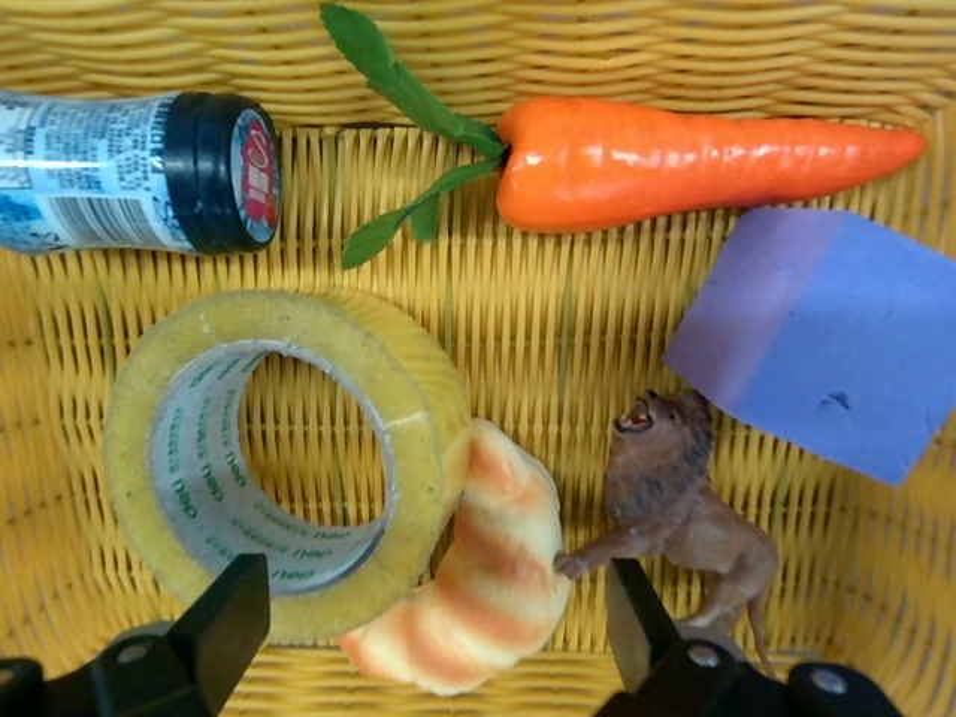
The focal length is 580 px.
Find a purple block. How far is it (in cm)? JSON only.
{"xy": [822, 360], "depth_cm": 15.8}
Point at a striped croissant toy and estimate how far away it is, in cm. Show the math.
Position in the image: (478, 577)
Edge pixels: (417, 684), (546, 471)
Size in the image = sqrt((546 - 417)^2 + (684 - 471)^2) = 249 px
Real size: about 9.9 cm
Depth = focal length * real size / size in the image = 580 * 9.9 / 249 = 23.1 cm
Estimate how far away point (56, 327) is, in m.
0.225
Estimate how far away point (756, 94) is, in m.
0.181
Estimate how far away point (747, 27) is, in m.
0.157
